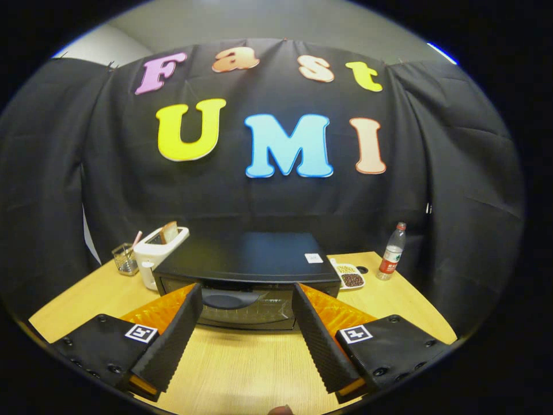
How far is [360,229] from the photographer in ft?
2.683

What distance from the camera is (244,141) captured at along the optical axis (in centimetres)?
70.0

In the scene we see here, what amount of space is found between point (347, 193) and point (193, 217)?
68.0cm

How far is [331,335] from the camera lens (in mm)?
70

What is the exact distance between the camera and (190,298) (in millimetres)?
106

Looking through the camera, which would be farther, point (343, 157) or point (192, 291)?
point (343, 157)

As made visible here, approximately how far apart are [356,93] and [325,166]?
52.2 cm

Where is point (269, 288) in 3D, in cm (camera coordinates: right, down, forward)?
(-0.8, 14.6, 26.7)

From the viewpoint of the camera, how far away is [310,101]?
0.695m

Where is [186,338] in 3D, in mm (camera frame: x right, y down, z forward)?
(-52, 95, 76)

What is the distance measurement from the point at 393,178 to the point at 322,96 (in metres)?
0.557

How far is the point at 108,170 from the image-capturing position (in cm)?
61.9

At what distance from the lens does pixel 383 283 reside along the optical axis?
50.0 centimetres

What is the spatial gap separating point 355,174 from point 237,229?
0.588 meters

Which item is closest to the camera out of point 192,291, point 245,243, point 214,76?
point 192,291

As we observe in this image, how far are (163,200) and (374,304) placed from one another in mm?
902

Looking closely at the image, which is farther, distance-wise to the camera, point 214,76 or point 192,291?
point 214,76

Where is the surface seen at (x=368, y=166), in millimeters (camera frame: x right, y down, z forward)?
(434, -214, 766)

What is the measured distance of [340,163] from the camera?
29.67 inches

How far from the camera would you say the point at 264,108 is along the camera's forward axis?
2.243ft

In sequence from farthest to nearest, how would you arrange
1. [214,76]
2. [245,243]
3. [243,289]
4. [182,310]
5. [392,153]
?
[392,153] → [214,76] → [245,243] → [243,289] → [182,310]

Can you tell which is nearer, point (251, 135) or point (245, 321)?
point (245, 321)

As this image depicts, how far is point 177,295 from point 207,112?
31.51 inches
